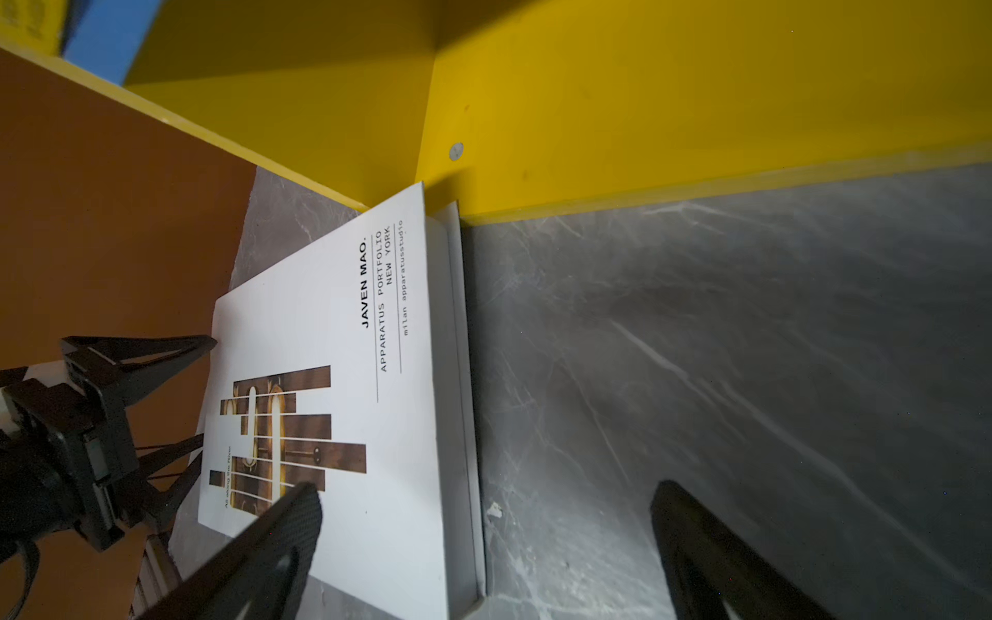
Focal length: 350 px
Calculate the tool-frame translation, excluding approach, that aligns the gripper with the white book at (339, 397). left 2.9in, then down 1.4in
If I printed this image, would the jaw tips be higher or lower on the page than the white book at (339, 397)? lower
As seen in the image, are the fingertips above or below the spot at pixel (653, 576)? above
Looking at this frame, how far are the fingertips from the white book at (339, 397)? ~4.5in
